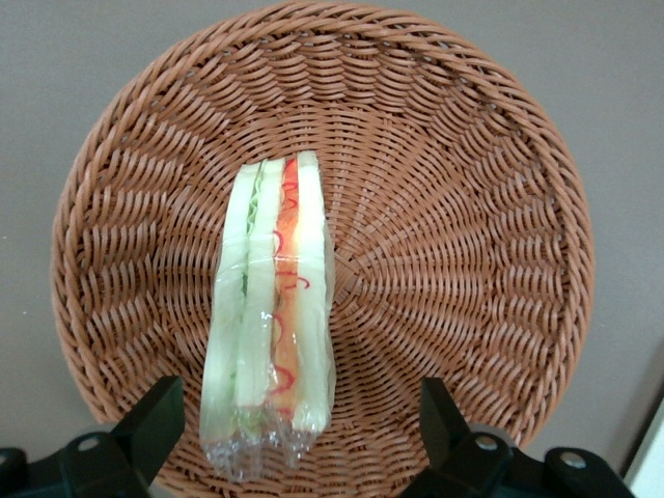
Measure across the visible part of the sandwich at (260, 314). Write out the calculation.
Real size ≈ 5.0 cm
Edges: (211, 312), (328, 319)
Apparent size = √((328 − 211)² + (319 − 312)²) = 117 px
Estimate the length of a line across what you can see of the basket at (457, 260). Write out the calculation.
Real size ≈ 28.8 cm
Edges: (52, 249), (592, 249)
Apparent size = 592 − 52 = 540 px
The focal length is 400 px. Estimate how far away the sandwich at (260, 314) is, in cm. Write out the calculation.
Distance from the camera = focal length × real size / apparent size = 400 × 5.0 / 117 = 17.1 cm
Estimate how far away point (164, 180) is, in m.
0.239
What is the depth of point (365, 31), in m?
0.200
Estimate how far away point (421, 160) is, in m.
0.252
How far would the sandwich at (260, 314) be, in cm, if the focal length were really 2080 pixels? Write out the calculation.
Distance from the camera = focal length × real size / apparent size = 2080 × 5.0 / 117 = 88.9 cm
